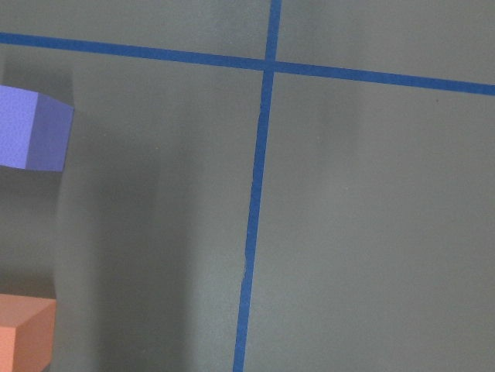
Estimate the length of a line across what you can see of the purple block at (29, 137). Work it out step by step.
Real span ≈ 5.9 cm
Edges: (25, 168), (37, 93)
Span in pixels = √((37 - 25)² + (168 - 93)²) = 76 px
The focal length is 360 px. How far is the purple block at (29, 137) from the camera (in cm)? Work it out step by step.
Distance = focal length · real span / span in pixels = 360 · 5.9 / 76 = 27.9 cm
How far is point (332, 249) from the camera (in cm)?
34.6
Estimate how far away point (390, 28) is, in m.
0.343
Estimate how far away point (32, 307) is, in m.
0.317
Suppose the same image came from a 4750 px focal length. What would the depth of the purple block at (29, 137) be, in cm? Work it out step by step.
Distance = focal length · real span / span in pixels = 4750 · 5.9 / 76 = 368.8 cm
